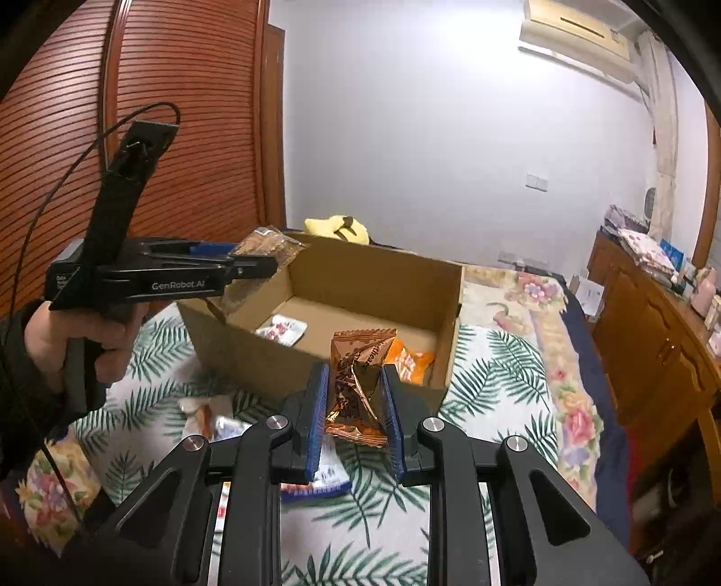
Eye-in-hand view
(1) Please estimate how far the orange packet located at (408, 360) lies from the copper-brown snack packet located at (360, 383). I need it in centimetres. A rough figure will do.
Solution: About 26 centimeters
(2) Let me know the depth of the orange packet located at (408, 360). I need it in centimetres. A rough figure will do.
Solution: About 37 centimeters
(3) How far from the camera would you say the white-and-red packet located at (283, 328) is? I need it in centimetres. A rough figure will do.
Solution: About 42 centimeters
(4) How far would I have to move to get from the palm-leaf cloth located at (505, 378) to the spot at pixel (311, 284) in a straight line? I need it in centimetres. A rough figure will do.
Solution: About 36 centimeters
